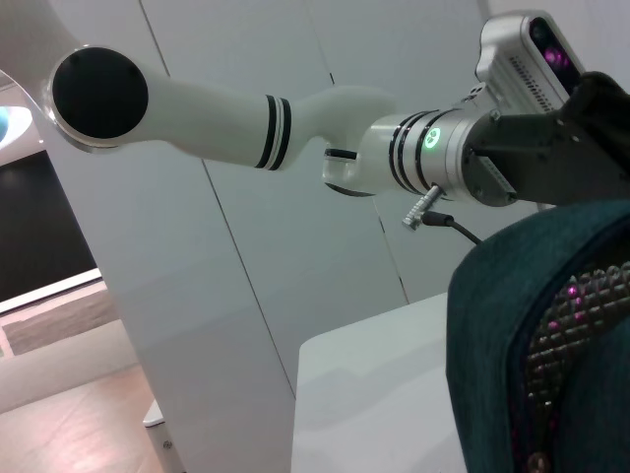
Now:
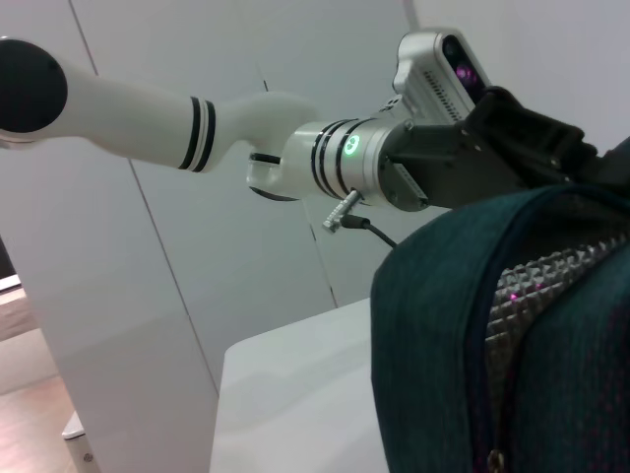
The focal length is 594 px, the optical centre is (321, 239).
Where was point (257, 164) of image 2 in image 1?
[333, 159]
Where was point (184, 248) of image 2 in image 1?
[255, 243]
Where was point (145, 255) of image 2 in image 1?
[218, 250]
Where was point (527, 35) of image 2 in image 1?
[611, 16]
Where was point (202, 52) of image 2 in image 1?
[270, 49]
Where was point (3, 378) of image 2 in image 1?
[87, 367]
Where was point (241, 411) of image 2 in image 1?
[319, 409]
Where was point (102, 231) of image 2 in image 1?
[178, 227]
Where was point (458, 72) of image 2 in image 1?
[547, 56]
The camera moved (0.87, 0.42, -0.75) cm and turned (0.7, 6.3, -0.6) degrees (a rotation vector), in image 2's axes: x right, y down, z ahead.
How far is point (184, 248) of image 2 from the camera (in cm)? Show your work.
Match in image 1: (255, 243)
Lens distortion: small
Without the rotation = (255, 243) rotated by (-0.7, -6.3, 0.6) degrees = (188, 249)
Shift in x = 188 - 184 = 4 px, too small to triangulate
Estimated depth ≈ 151.2 cm
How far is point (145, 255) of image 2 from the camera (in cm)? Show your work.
Match in image 1: (218, 250)
Lens distortion: small
Without the rotation = (218, 250) rotated by (-0.7, -6.3, 0.6) degrees = (149, 256)
Shift in x = 149 - 145 = 4 px, too small to triangulate
Estimated depth ≈ 151.3 cm
